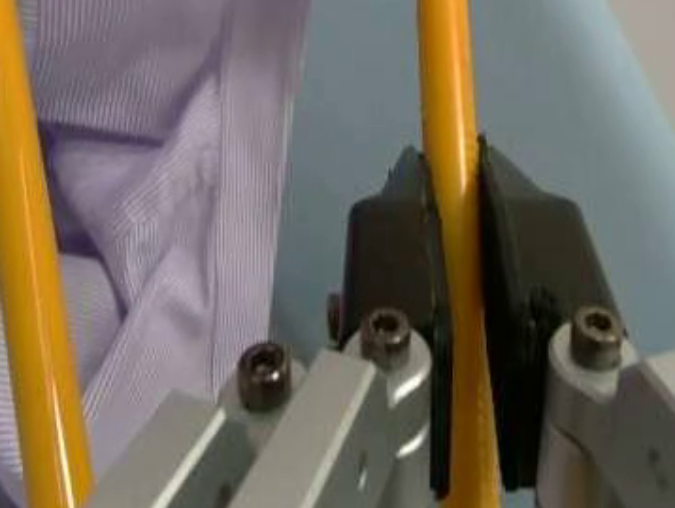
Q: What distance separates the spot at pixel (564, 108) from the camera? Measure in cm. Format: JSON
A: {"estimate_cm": 49.3}
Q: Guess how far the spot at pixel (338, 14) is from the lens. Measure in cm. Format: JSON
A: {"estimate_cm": 53.8}
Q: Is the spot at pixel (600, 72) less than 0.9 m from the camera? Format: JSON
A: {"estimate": true}
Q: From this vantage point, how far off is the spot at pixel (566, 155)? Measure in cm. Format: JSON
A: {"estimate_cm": 49.9}
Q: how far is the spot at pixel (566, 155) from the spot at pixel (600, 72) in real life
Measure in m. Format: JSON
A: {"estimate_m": 0.058}
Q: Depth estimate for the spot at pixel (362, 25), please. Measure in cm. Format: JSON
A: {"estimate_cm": 53.3}
